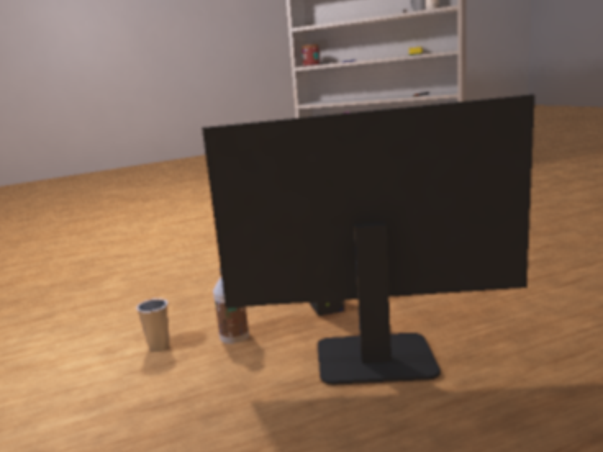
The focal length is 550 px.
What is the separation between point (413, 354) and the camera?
107.6 cm

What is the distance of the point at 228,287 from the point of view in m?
1.035

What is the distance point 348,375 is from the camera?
40.04 inches

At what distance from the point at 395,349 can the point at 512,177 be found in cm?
38.8

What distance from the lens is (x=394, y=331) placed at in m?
1.190

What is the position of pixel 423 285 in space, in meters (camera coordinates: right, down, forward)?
(0.223, 0.111, 1.040)

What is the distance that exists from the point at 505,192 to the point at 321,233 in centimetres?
32.5

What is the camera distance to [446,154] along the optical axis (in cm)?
97.2

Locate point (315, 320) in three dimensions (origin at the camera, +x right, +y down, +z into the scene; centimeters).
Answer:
(3.0, 21.7, 126.6)

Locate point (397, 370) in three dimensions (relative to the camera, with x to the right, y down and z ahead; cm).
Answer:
(17.3, 26.6, 102.4)

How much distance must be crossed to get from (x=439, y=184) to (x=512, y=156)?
0.126 m

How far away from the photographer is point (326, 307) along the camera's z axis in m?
1.281

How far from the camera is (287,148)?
3.158 feet

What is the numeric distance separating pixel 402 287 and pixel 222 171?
396 millimetres

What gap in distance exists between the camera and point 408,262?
1027 mm

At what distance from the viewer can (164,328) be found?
115.8cm
